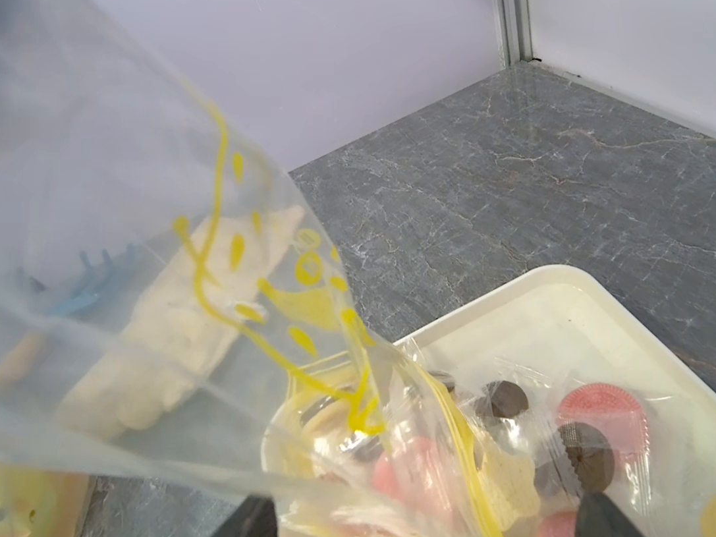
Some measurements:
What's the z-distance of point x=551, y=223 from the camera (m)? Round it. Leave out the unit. 0.35
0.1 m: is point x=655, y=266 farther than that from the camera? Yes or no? Yes
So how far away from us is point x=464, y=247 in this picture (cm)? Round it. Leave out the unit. 37
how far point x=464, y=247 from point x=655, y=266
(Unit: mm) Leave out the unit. 145
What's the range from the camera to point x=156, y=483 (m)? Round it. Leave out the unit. 0.32
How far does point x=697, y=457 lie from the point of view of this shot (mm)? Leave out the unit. 189
